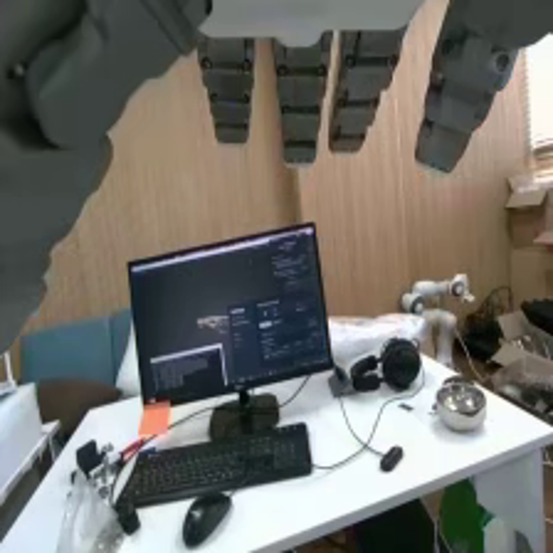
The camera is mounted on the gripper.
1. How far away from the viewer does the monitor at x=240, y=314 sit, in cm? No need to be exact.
roughly 97 cm
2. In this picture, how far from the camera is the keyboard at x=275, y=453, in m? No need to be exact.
roughly 0.80 m
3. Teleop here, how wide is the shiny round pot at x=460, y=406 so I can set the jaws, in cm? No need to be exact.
roughly 10 cm
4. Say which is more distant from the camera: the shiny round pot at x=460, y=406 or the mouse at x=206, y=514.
the shiny round pot
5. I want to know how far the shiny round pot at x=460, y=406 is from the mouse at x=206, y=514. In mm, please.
roughly 597 mm
